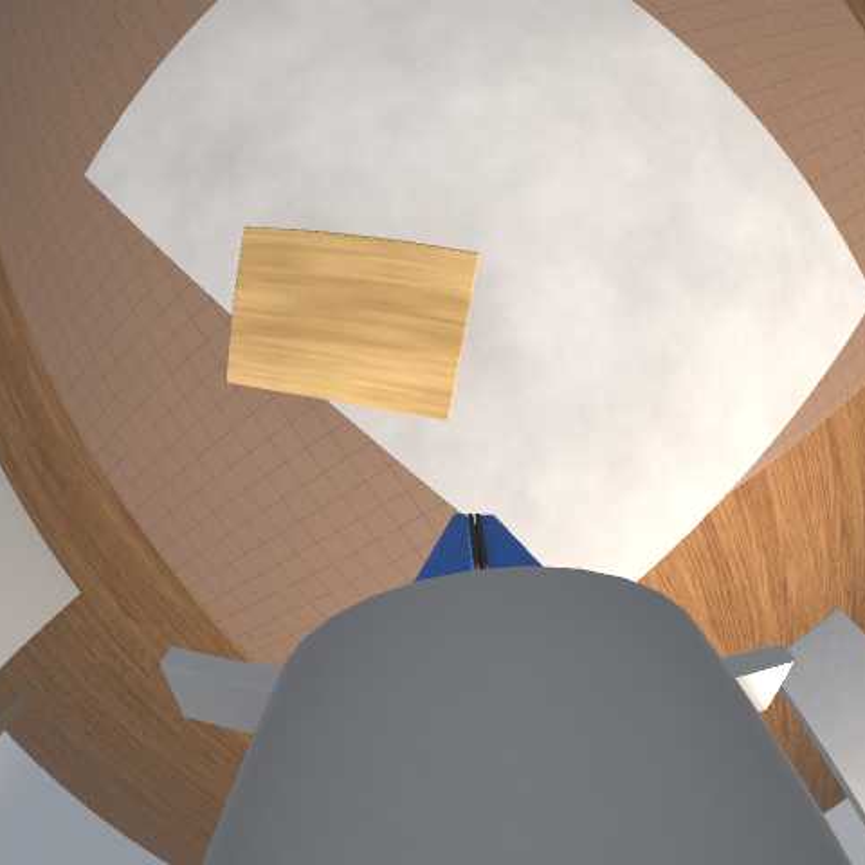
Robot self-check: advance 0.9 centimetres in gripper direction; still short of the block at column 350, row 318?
yes
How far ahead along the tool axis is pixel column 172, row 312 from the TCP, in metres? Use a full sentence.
For the fingertips to be even with pixel column 172, row 312, the arm must advance 0.068 metres.
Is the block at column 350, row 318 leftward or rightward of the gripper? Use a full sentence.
To grasp the block at column 350, row 318, the jaws have to slide left.
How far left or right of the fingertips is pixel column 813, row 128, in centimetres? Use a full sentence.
Lining my fingers up with pixel column 813, row 128 takes a sideways move of 19.8 centimetres right.
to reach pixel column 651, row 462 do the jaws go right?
yes
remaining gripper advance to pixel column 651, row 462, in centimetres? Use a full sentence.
The forward offset of pixel column 651, row 462 from the gripper's fingertips along the tool axis is 6.1 centimetres.
